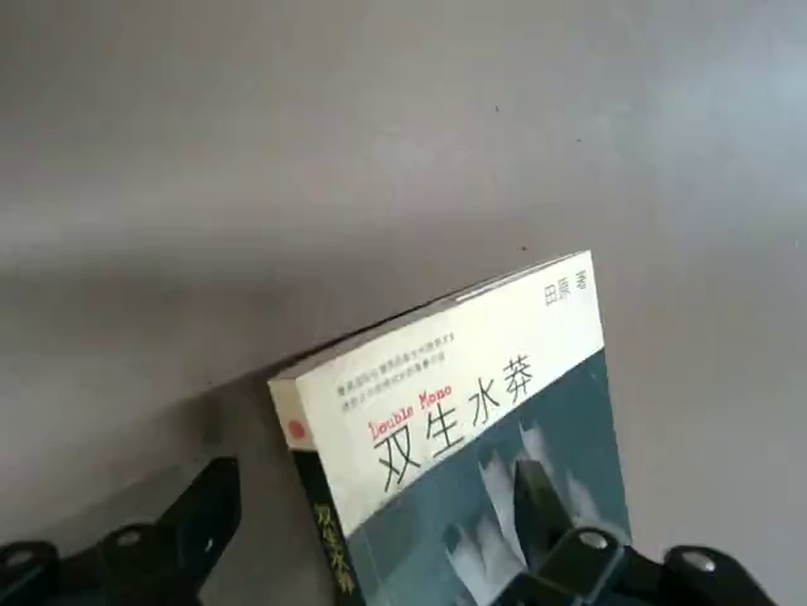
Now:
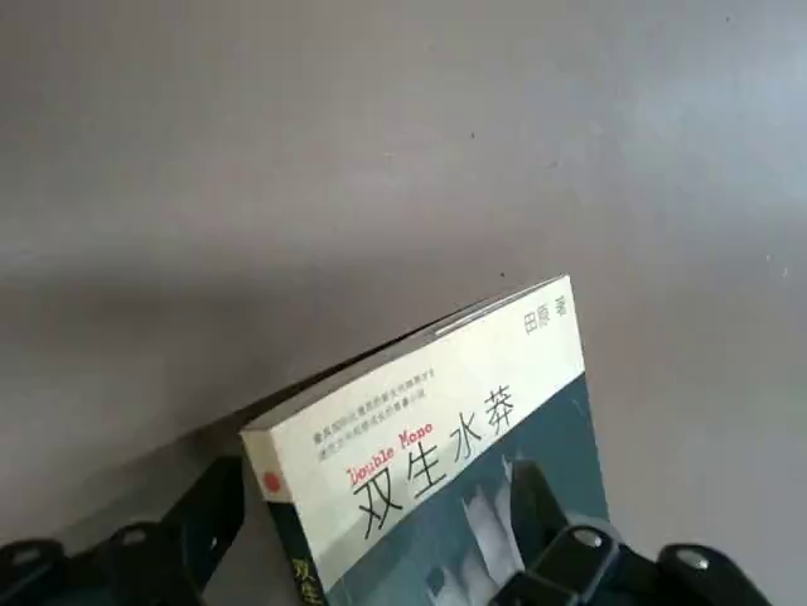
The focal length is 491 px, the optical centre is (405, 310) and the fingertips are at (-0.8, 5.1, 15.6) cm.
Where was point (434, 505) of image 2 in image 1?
[451, 466]
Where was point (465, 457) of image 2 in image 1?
[483, 422]
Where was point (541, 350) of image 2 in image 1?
[560, 322]
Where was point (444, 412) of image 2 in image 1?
[463, 376]
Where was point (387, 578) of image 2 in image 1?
[405, 531]
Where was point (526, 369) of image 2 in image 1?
[545, 339]
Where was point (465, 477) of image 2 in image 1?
[483, 441]
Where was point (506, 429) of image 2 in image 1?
[523, 398]
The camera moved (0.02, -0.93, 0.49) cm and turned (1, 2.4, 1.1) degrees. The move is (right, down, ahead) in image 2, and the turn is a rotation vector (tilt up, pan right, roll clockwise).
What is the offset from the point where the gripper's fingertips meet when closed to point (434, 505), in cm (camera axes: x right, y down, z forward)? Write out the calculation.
Match in image 1: (451, 466)
Lens distortion: small
With the camera's turn undone = (451, 466) rotated by (-1, -2.4, -1.1) degrees = (434, 474)
Parallax in y = 474 - 505 = -31 px
Pixels from centre = 474 - 310 = 164 px
Depth = (focal length · move down - pixels from centre · move ahead) / parallax = (491 · (-0.93) - 164 · 0.49) / (-31) = (-456.63 - 80.36) / (-31) = -536.99 / (-31) = 17.3 cm
Right of the camera = (x - centre x) · depth / focal length = (434 - 405) · 17.3 / 491 = 1.0 cm
Down from the camera = (y - centre y) · depth / focal length = (505 - 310) · 17.3 / 491 = 6.9 cm
Offset = (right, down, depth) - fingertips = (1.0, 6.9, 17.3) - (-0.8, 5.1, 15.6) = (1.8, 1.8, 1.7) cm
If I closed now, would that point be between the fingertips? no
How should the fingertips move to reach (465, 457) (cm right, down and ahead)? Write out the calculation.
Match in image 1: (483, 422)
Lens distortion: small
With the camera's turn undone = (483, 422) rotated by (-1, -2.4, -1.1) degrees = (465, 429)
Parallax in y = 429 - 457 = -28 px
Pixels from centre = 429 - 310 = 119 px
Depth = (focal length · move down - pixels from centre · move ahead) / parallax = (491 · (-0.93) - 119 · 0.49) / (-28) = (-456.63 - 58.31) / (-28) = -514.94 / (-28) = 18.4 cm
Right of the camera = (x - centre x) · depth / focal length = (465 - 405) · 18.4 / 491 = 2.2 cm
Down from the camera = (y - centre y) · depth / focal length = (457 - 310) · 18.4 / 491 = 5.5 cm
Offset = (right, down, depth) - fingertips = (2.2, 5.5, 18.4) - (-0.8, 5.1, 15.6) = (3.0, 0.4, 2.8) cm
If I closed now, would that point be between the fingertips? no
